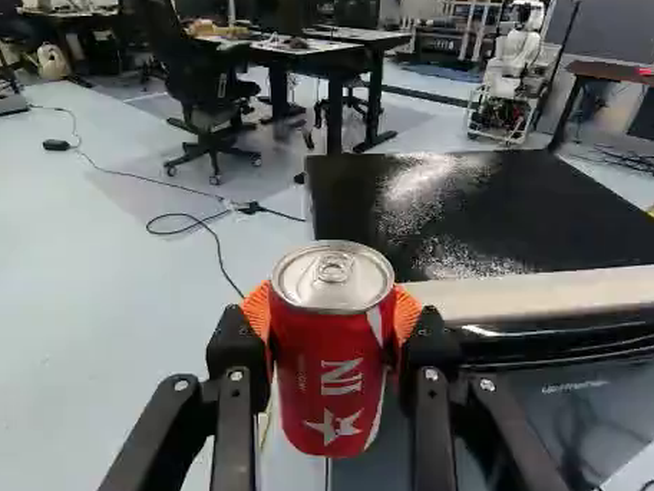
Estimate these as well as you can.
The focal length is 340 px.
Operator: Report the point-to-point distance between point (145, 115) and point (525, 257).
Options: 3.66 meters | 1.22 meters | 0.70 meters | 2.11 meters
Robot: 3.66 meters
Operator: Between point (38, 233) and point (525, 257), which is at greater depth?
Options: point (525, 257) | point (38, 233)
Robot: point (38, 233)
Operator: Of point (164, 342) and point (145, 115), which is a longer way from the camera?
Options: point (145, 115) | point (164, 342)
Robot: point (145, 115)
